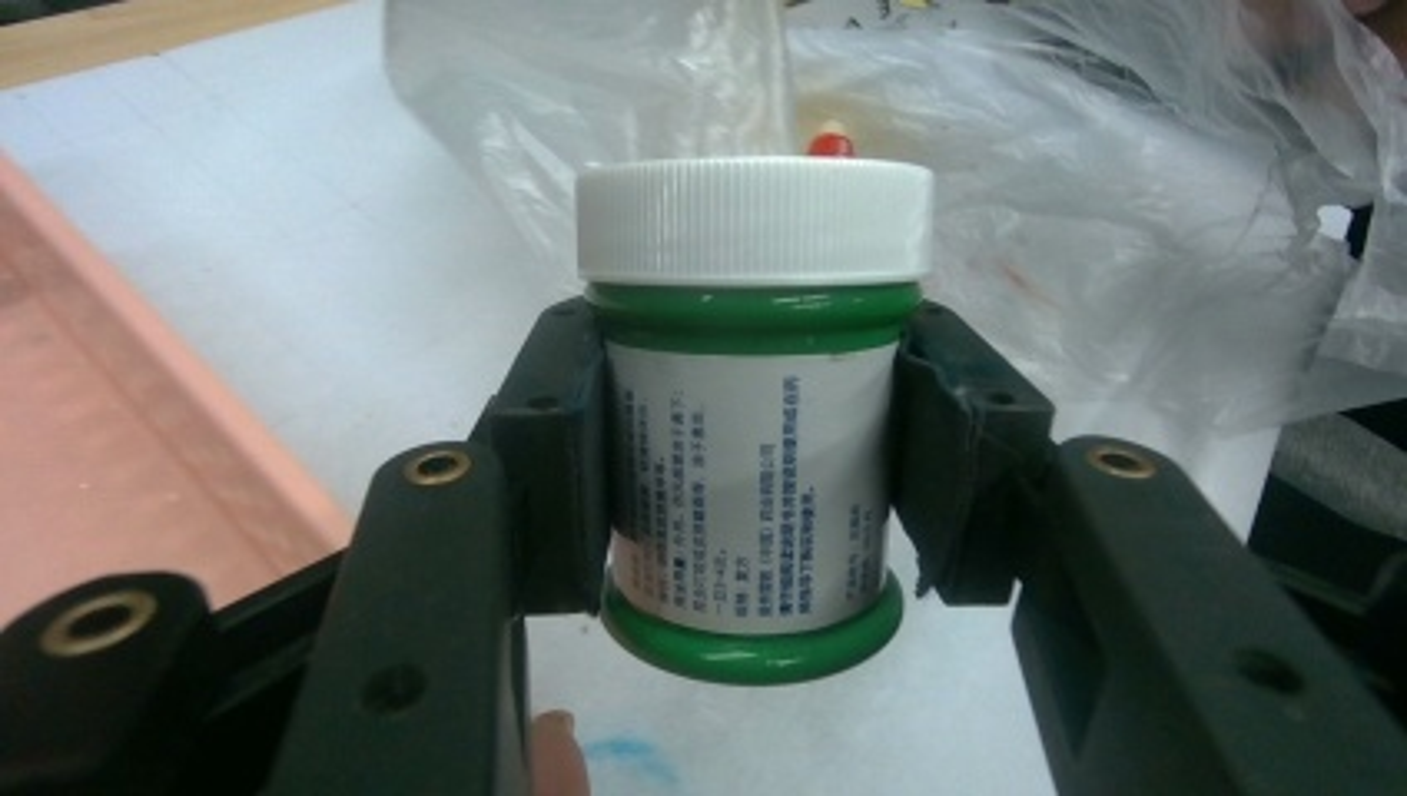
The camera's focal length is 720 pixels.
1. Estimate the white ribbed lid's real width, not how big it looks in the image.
My estimate is 14 mm.
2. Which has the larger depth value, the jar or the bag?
My answer is the bag.
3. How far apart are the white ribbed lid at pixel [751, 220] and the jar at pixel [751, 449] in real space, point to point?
That's roughly 27 mm.
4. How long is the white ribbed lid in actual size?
Around 44 mm, longest side.
